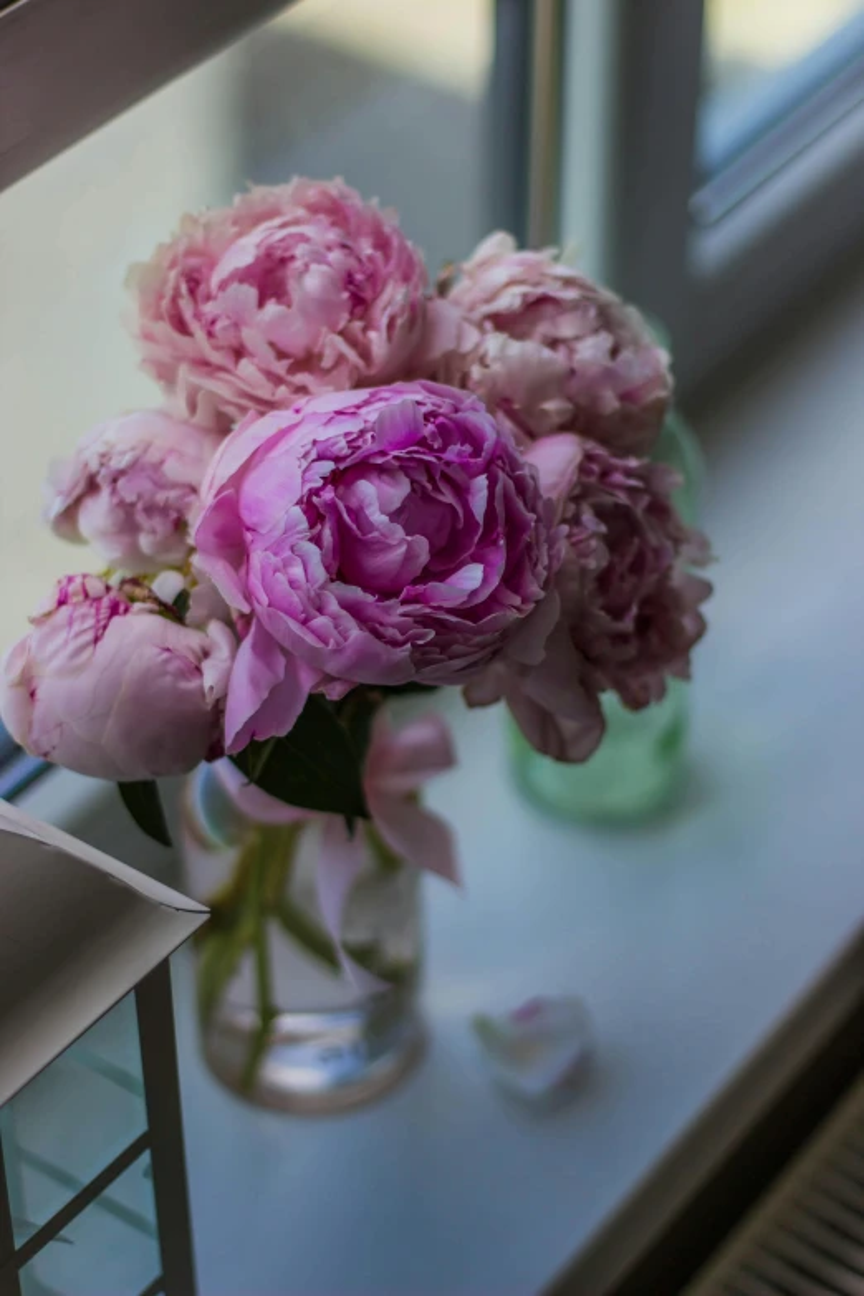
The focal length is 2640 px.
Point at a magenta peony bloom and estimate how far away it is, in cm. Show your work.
Position in the image: (374, 548)
Edges: (229, 601), (537, 485)
Apparent span = √((537 − 229)² + (601 − 485)²) = 329 px
Physical span ≈ 9.4 cm
Distance from the camera = focal length × physical span / apparent span = 2640 × 9.4 / 329 = 75.4 cm
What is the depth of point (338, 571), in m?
0.753
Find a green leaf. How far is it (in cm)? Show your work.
Position in the image: (310, 765)
Edges: (250, 744), (361, 783)
Apparent span = √((361 − 250)² + (783 − 744)²) = 118 px
Physical span ≈ 3.7 cm
Distance from the camera = focal length × physical span / apparent span = 2640 × 3.7 / 118 = 82.8 cm
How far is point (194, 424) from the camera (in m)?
0.831
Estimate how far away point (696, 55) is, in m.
1.234
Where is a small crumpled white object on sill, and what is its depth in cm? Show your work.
Position in the image: (537, 1045)
Edges: (484, 1060), (593, 1030)
Apparent span = √((593 − 484)² + (1060 − 1030)²) = 113 px
Physical span ≈ 4.7 cm
Distance from the camera = focal length × physical span / apparent span = 2640 × 4.7 / 113 = 109.8 cm
